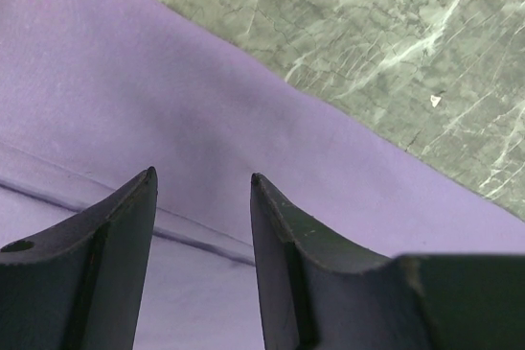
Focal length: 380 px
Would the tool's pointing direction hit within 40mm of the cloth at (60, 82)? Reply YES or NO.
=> NO
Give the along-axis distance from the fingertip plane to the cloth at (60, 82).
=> approx. 50mm
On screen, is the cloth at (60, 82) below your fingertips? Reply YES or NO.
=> NO
